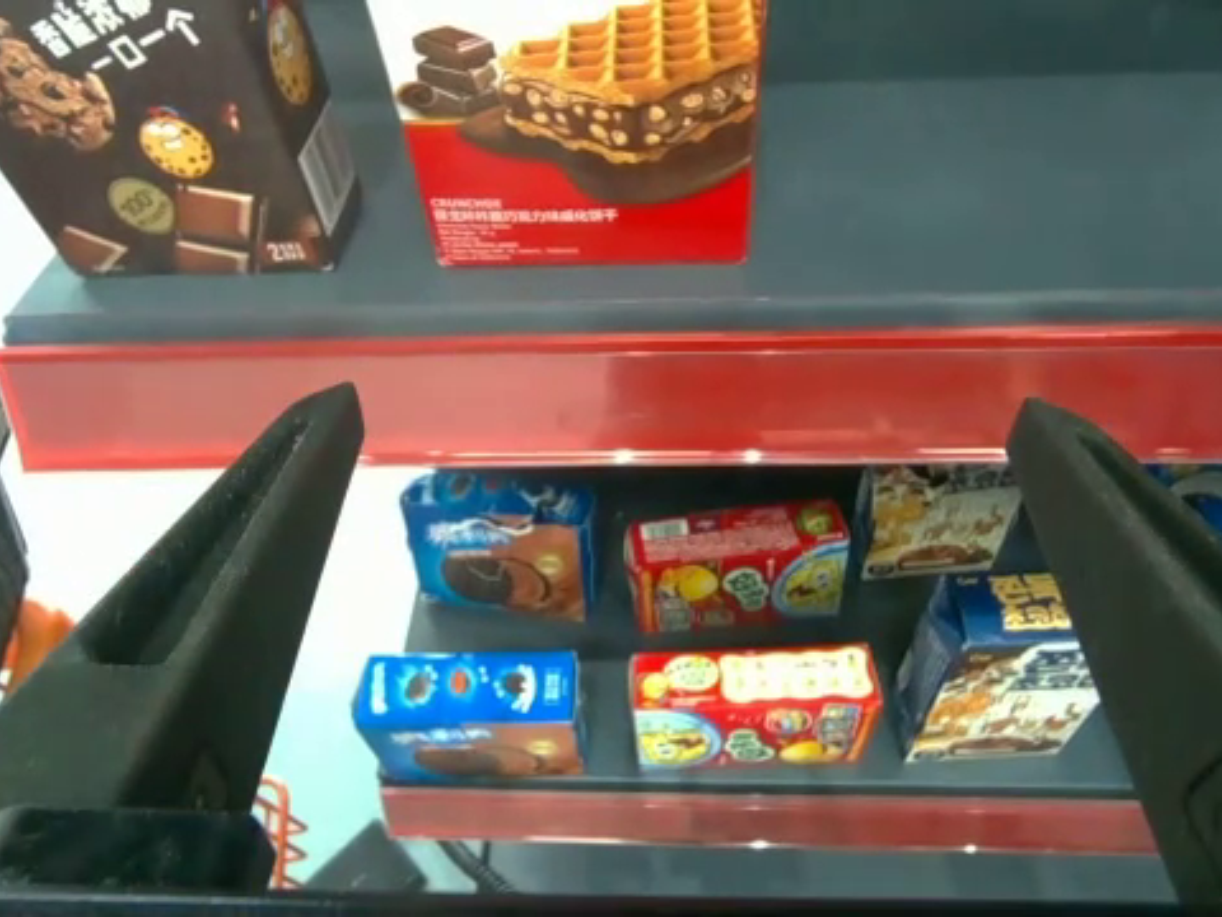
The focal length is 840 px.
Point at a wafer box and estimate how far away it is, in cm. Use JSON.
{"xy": [576, 100], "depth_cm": 21.7}
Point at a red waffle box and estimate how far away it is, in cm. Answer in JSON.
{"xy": [734, 704], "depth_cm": 49.2}
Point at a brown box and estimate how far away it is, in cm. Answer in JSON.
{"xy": [141, 103], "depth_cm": 22.1}
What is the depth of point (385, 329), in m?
0.245
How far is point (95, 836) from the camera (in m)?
0.063
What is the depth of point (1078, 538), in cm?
10.9
